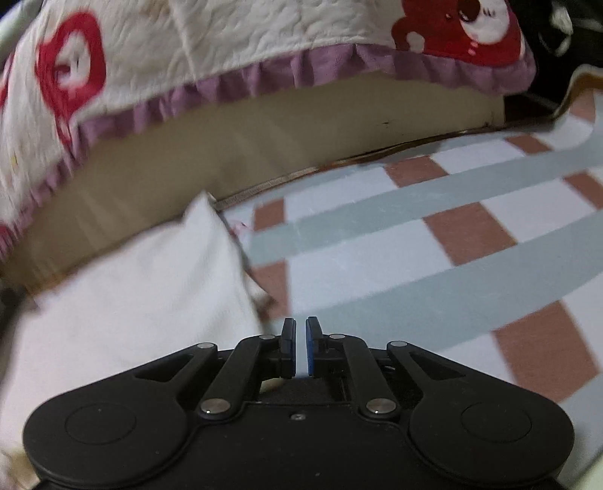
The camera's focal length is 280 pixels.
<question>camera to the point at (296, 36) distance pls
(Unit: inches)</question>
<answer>9.6 inches</answer>
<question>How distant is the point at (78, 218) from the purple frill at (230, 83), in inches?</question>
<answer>16.4 inches</answer>
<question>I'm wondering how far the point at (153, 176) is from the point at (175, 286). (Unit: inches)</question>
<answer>8.6 inches</answer>
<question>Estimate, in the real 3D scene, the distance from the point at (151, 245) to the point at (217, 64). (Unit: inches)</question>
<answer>11.4 inches</answer>
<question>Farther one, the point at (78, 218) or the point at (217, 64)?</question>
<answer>The point at (78, 218)</answer>
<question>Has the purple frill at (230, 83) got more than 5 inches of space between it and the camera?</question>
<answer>Yes</answer>
